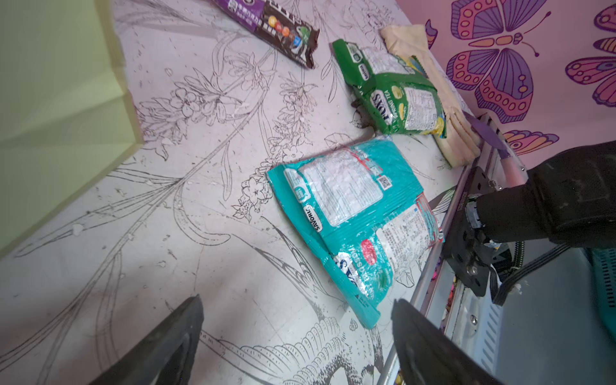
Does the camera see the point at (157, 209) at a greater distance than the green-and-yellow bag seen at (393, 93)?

no

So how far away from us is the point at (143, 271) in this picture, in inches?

Around 5.0 inches.

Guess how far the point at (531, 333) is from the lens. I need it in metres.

Estimated at 0.294 metres.

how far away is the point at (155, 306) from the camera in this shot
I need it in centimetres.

12.5 centimetres.

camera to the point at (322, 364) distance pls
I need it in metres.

That's 0.159 metres.

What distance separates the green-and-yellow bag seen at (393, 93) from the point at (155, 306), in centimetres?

Estimated: 28.5 centimetres.

